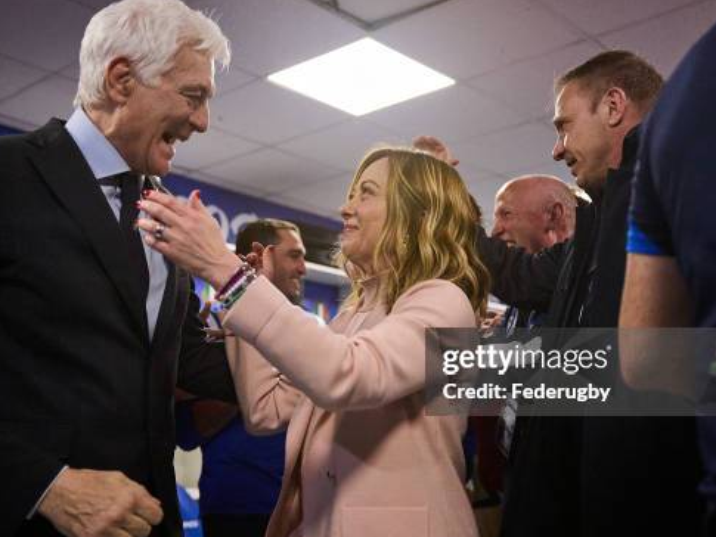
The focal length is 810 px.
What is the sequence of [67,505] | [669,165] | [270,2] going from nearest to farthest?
[669,165]
[67,505]
[270,2]

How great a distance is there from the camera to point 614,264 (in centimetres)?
124

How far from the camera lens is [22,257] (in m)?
1.22

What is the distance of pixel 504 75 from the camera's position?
15.2 ft

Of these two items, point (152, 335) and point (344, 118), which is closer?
point (152, 335)

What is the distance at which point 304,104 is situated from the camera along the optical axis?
500 cm

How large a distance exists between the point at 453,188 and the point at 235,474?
4.30 feet

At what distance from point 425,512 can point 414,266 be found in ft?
1.54

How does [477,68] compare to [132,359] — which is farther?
[477,68]

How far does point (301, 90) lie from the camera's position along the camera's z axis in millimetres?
4804

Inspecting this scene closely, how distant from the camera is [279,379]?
5.32ft

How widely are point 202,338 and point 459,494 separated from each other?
0.61 meters

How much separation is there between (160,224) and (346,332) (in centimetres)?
49

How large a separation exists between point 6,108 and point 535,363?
4400 millimetres

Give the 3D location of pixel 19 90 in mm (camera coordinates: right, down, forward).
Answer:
(-1987, -1045, 4744)

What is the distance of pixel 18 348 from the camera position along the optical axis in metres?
1.22

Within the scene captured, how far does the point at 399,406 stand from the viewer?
4.69ft

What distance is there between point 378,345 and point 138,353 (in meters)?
0.39

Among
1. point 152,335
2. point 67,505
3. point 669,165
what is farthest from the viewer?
point 152,335

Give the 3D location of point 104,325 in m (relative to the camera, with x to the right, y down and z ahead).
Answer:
(-0.40, 0.09, 1.26)

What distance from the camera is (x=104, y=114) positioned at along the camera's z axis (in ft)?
4.92

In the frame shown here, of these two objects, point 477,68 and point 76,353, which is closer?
point 76,353

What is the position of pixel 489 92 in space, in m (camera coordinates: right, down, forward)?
(0.78, -1.05, 4.86)
